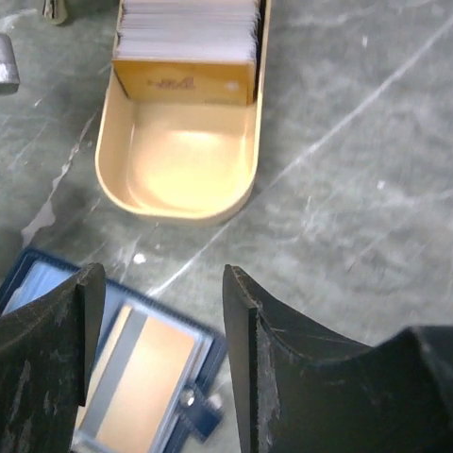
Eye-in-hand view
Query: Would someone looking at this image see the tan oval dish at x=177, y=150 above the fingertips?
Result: yes
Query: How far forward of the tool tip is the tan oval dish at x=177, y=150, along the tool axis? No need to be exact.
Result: 15 cm
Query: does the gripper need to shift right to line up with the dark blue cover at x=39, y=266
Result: no
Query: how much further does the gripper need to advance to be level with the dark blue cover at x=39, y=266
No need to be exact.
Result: 7 cm
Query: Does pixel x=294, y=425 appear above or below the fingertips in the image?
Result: below
